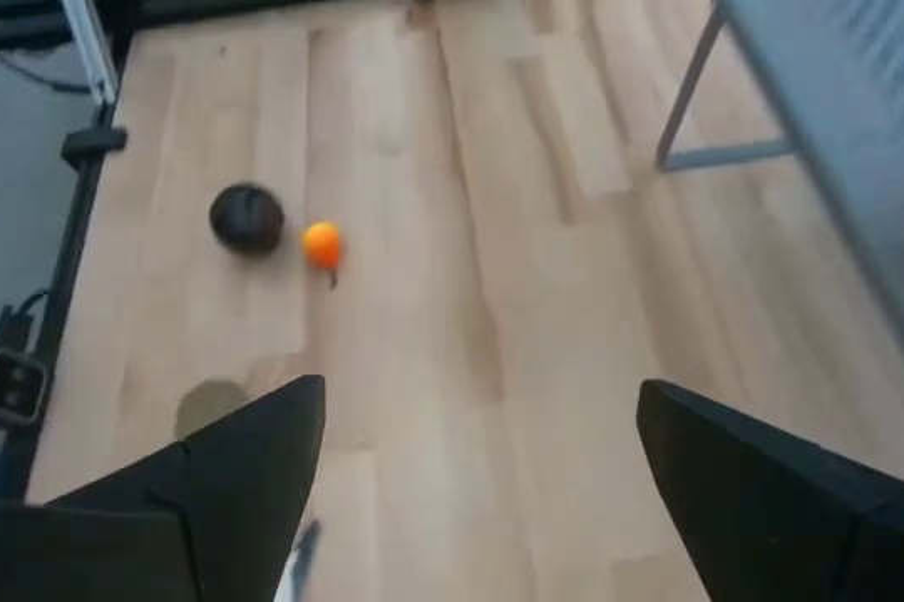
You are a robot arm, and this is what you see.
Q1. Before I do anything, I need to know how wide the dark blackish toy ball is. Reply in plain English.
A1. Looks like 0.054 m.

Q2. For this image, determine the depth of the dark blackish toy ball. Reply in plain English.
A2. I'd estimate 0.408 m.

